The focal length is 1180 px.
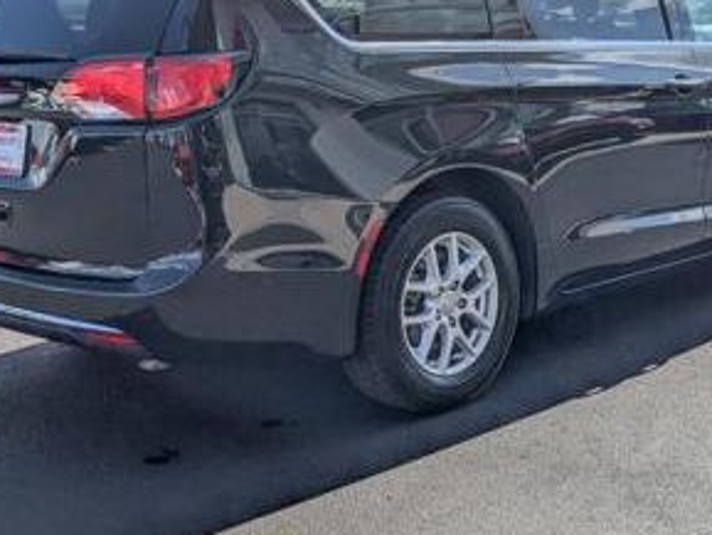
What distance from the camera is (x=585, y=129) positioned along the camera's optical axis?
4544 mm

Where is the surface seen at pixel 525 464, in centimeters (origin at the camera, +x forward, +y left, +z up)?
(379, -54, -63)

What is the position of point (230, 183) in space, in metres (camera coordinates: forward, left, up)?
(3.60, 0.38, 0.26)

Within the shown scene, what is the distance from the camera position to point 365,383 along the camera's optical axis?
13.5 feet

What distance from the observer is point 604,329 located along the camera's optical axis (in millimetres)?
5207

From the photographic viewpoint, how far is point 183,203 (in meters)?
3.60

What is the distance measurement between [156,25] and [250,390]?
5.08 feet

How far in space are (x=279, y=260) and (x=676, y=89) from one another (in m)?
2.13

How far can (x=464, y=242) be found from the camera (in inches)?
167

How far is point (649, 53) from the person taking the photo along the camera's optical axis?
486cm

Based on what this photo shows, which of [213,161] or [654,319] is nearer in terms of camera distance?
[213,161]

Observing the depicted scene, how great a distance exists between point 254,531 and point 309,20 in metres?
1.59

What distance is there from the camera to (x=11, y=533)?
11.4 feet

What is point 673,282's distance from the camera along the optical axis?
19.5 feet

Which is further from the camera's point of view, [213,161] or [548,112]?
[548,112]

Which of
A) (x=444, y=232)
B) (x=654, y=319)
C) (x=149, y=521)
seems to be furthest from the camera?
(x=654, y=319)

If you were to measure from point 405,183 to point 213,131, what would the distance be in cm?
73

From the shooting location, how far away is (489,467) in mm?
3785

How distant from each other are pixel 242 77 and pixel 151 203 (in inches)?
18.6

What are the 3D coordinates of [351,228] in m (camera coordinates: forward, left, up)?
(3.86, 0.02, 0.13)

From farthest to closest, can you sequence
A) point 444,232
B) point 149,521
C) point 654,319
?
point 654,319
point 444,232
point 149,521

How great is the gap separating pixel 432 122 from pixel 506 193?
479 millimetres

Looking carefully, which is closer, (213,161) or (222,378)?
(213,161)
